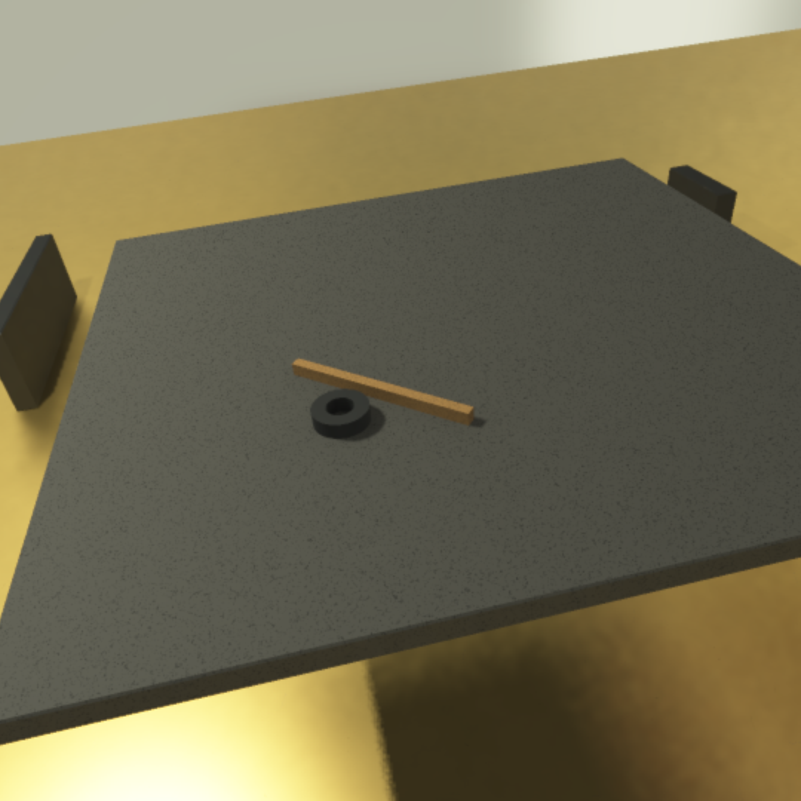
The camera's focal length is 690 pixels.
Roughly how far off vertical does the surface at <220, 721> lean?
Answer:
90°
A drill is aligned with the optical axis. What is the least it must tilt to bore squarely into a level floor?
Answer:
54°
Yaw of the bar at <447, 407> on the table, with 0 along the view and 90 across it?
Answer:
56°
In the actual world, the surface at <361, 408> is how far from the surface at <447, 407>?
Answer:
4 in
